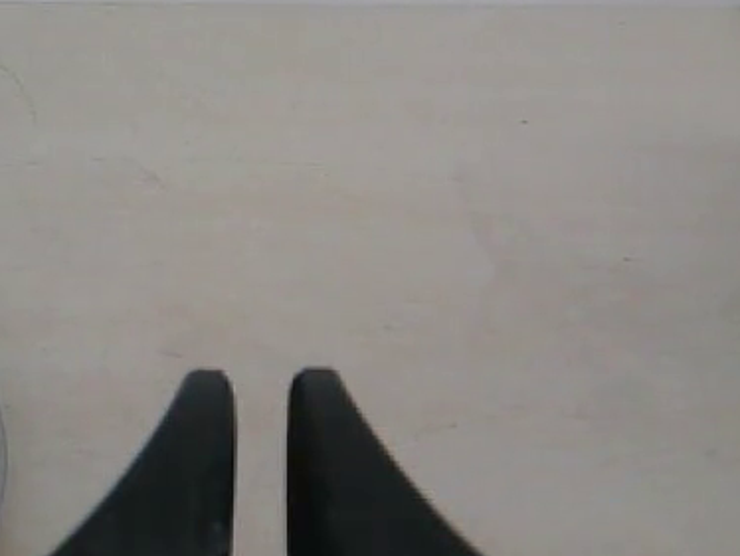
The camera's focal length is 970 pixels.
[request] How far is pixel (76,30) from where the picture was taken?
[reply] Around 62.4 cm.
[request] In this picture, how far from the camera is pixel (462,92)?
[reply] Around 59.2 cm.
[request] Need the farther of pixel (671,2) and pixel (169,264) from the camera.
[reply] Pixel (671,2).
[request] How far would I have to move to get from pixel (491,359) to pixel (242,95) in a straight line?
[reply] Around 24.8 cm.
[request] Which is further into the scene, pixel (242,95) or pixel (210,285)?
[reply] Pixel (242,95).
[request] Work out how far pixel (491,359) is from the camera's viewpoint.
[reply] Around 40.6 cm.
